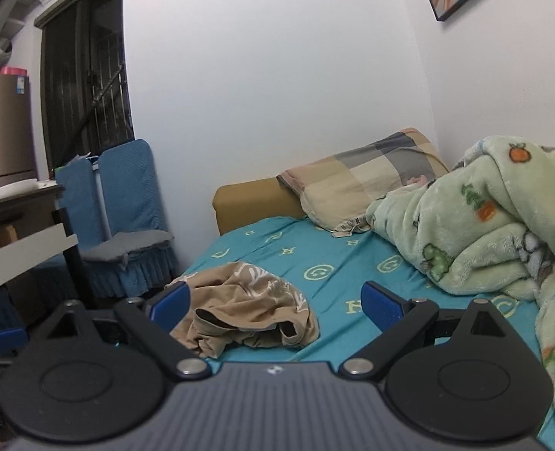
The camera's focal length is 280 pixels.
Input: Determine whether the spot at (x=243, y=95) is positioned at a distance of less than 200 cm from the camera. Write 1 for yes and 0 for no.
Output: 1
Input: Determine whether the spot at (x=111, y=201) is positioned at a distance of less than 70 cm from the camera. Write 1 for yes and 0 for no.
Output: 0
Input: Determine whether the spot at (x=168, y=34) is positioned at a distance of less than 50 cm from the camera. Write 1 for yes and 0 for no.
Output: 0
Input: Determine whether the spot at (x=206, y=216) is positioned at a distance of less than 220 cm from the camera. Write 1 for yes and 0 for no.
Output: 1
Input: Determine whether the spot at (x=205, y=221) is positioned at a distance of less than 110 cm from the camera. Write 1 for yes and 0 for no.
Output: 0
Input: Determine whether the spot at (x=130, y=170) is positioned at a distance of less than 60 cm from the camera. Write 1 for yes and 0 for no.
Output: 0
